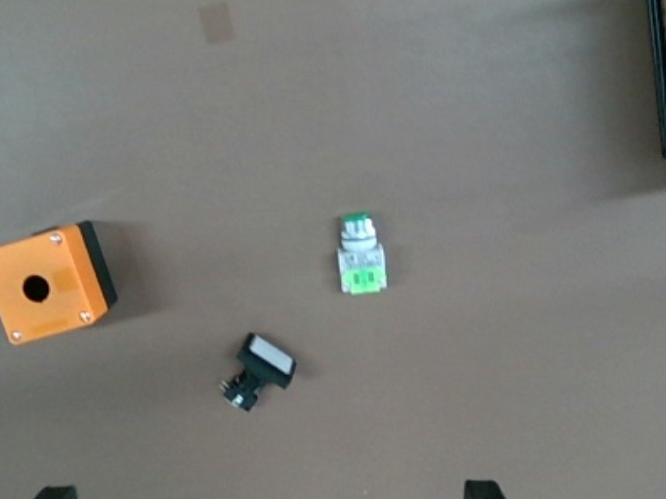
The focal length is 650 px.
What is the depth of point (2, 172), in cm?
54.7
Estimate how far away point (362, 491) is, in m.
0.604
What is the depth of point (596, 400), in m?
0.585
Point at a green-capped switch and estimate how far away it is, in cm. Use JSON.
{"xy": [362, 257], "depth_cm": 53.6}
